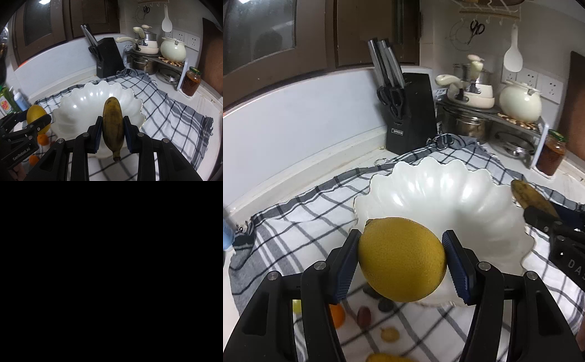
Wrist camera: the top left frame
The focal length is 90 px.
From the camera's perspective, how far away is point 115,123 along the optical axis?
3.94 inches

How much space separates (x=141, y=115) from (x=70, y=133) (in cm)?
22.2

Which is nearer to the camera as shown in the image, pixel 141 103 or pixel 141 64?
pixel 141 103

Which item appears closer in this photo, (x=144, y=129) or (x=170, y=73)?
(x=144, y=129)

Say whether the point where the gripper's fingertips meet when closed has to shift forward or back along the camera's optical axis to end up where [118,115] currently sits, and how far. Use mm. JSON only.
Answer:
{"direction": "back", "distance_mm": 21}

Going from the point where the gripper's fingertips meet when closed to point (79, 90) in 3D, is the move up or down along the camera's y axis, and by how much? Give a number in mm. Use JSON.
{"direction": "up", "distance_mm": 60}

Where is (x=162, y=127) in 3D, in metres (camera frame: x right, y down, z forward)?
(0.165, 0.106, 0.238)

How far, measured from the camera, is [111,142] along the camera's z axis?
3.56 inches

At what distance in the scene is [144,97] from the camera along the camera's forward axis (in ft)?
1.159

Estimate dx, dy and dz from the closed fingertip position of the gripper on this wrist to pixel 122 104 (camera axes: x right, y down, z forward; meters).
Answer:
(0.034, -0.005, 0.177)

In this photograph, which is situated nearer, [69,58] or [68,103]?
[68,103]

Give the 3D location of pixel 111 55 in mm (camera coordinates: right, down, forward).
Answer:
(-6, -215, 417)

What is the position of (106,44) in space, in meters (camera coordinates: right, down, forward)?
(-0.031, -0.253, 0.368)

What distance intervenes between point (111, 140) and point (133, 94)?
0.685ft

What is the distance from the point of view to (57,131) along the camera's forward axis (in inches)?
7.71

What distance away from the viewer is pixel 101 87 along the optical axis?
13.44 inches

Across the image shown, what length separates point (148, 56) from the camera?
1.379 ft

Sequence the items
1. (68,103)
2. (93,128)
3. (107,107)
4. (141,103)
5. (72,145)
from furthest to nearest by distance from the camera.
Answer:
(68,103) > (141,103) > (107,107) > (93,128) > (72,145)

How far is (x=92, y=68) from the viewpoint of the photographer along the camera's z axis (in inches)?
20.41

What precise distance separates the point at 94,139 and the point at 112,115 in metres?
0.042

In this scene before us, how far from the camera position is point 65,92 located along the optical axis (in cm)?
41.5

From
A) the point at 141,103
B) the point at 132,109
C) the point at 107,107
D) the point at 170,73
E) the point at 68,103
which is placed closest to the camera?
the point at 107,107

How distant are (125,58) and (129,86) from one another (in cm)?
24.1

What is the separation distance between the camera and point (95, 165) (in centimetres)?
16.9

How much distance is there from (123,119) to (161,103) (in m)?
0.274

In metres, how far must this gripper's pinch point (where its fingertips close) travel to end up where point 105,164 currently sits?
0.152

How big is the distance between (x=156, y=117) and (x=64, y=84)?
50.1 cm
